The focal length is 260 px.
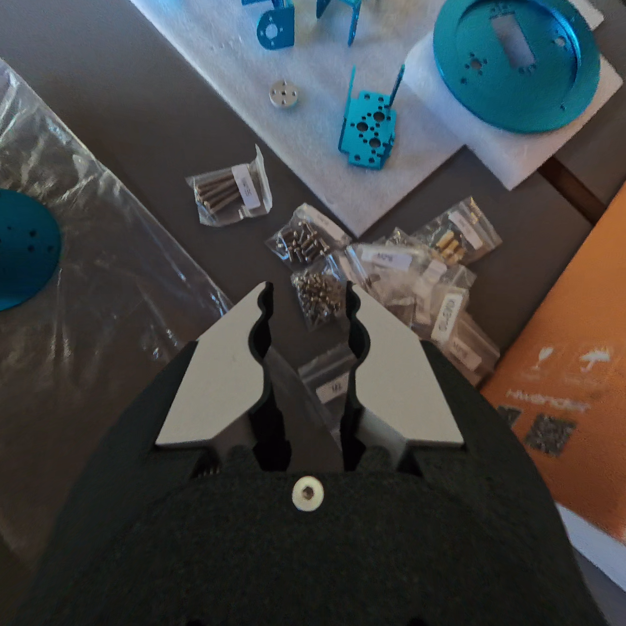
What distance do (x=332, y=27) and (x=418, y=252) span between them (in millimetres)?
186

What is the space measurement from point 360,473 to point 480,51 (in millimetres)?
271

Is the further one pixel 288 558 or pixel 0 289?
pixel 0 289

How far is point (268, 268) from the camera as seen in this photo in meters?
0.175

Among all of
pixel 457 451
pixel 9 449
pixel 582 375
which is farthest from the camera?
pixel 9 449

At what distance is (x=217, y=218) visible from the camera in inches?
6.90

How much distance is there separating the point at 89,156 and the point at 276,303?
16.0 centimetres

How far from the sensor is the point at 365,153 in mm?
183

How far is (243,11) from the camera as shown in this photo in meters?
0.195

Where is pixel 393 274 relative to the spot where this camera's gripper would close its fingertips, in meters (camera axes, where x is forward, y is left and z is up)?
(0.015, -0.052, 0.009)

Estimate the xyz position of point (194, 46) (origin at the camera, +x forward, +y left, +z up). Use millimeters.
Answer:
(190, 85, 193)

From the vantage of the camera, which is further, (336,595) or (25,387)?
(25,387)

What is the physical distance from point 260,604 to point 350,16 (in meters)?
0.315

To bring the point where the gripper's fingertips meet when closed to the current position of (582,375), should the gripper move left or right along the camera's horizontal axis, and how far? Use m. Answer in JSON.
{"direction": "right", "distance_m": 0.123}

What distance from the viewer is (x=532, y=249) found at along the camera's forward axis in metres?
0.188

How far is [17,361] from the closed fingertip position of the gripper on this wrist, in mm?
181

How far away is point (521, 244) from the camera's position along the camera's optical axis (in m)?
0.188

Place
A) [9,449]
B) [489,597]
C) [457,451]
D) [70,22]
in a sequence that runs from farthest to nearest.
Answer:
[70,22], [9,449], [457,451], [489,597]

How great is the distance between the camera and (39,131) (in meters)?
0.177

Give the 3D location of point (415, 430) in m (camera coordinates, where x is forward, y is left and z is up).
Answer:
(0.064, -0.025, -0.029)

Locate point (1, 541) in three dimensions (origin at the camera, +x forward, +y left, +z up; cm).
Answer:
(14.3, 17.0, -12.5)

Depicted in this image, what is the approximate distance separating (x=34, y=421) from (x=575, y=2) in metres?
0.493

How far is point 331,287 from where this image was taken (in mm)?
171

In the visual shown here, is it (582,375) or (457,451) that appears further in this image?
(582,375)

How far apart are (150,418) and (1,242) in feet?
0.645

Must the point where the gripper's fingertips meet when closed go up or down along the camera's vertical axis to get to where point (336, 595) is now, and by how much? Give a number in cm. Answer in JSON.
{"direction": "down", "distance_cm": 5.7}

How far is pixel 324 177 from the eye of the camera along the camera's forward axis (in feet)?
0.599
